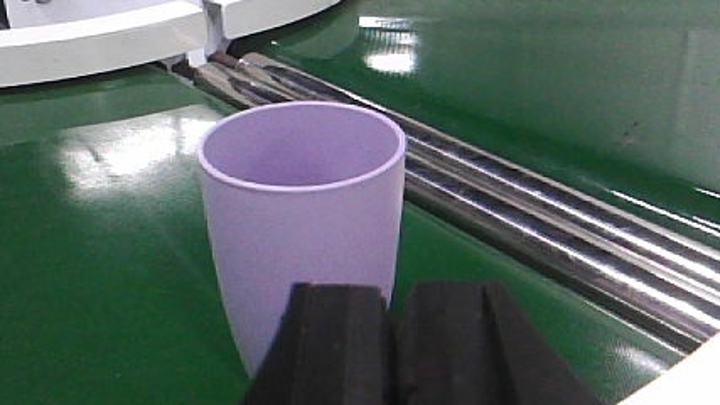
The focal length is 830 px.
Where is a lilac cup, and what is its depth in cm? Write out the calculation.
Location: (299, 216)
Opposite edges: (210, 248), (400, 217)
Span in pixels = sqrt((400 - 210)^2 + (248 - 217)^2) = 193 px
Actual span: about 7.0 cm
Depth = focal length * actual span / span in pixels = 830 * 7.0 / 193 = 30.1 cm
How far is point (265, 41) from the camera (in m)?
0.735
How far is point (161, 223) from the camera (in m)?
0.452
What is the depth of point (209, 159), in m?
0.308
